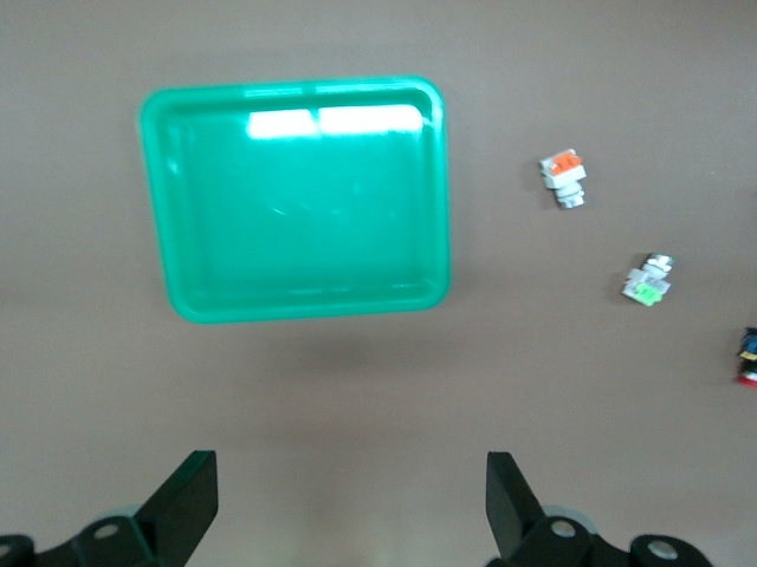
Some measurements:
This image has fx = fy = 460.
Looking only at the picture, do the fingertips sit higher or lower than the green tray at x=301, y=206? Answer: In the picture, the fingertips appear lower than the green tray at x=301, y=206.
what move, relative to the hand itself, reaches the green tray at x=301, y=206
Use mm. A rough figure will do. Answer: 87 mm to the left, 126 mm up and 394 mm forward, gripper frame.
